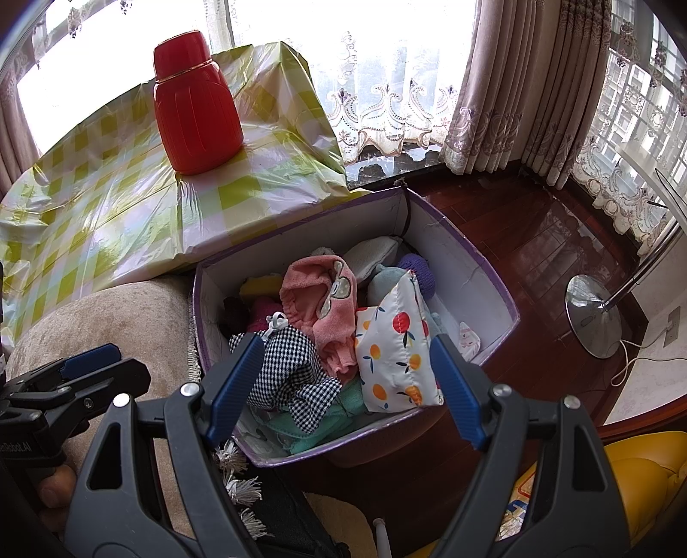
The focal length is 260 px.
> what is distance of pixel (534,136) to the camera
1127 millimeters, roughly.
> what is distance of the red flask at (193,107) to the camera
255 millimeters, roughly.
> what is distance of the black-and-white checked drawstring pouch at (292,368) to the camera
216 millimeters, roughly.
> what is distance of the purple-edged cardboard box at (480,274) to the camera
288 millimeters, roughly.
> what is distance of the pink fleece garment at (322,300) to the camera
294 millimeters, roughly.
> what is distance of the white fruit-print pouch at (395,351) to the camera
213 millimeters, roughly.
